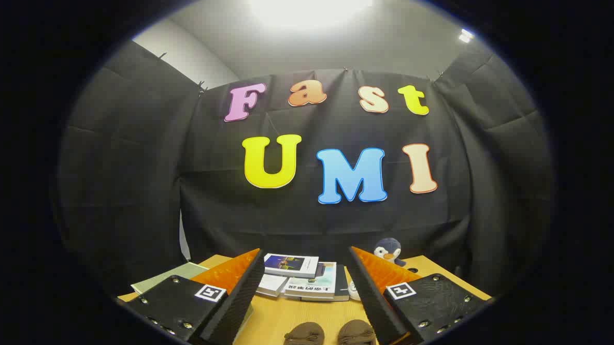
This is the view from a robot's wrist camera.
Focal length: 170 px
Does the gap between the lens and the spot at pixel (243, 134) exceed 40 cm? Yes.
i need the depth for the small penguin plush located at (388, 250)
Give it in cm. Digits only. 44.2
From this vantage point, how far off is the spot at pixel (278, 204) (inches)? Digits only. 29.4
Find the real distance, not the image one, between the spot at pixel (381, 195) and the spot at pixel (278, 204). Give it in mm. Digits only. 475
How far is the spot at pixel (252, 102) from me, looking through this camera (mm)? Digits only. 819
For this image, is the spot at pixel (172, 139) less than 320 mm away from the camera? No.
